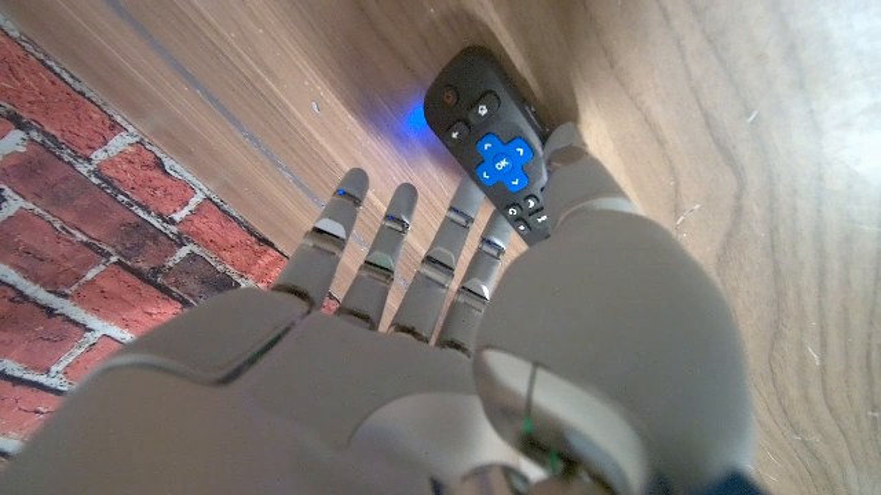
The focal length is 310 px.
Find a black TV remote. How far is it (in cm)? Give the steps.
Pixel: (490, 131)
Endpoints: (468, 172), (535, 118)
Size in pixels = sqrt((535 - 468)^2 + (172 - 118)^2) = 86 px
Actual size: about 3.4 cm
Distance from the camera = focal length * actual size / size in pixels = 310 * 3.4 / 86 = 12.3 cm
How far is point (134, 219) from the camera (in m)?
0.42
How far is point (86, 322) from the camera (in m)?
0.38
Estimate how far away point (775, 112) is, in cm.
9.8
